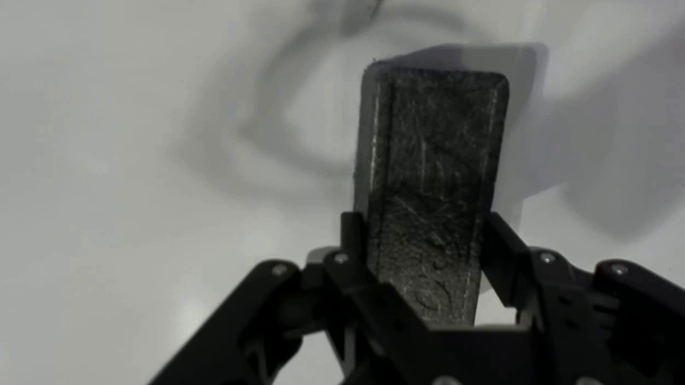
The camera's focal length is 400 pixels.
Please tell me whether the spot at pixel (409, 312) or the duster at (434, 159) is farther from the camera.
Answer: duster at (434, 159)
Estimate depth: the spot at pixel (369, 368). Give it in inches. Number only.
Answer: 3.3
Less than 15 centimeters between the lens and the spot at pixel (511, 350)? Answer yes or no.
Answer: Yes.
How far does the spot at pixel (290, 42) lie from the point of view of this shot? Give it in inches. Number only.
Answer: 6.3
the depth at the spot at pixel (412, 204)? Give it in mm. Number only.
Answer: 150
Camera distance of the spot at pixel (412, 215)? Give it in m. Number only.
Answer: 0.151
